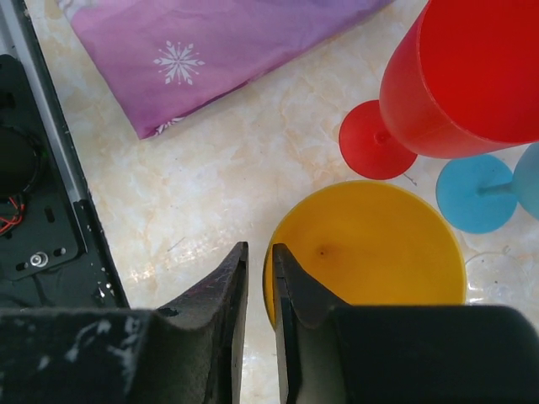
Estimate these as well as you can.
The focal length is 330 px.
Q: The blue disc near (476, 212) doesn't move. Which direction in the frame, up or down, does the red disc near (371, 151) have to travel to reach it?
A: Down
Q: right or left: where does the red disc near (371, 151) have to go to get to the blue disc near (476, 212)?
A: Right
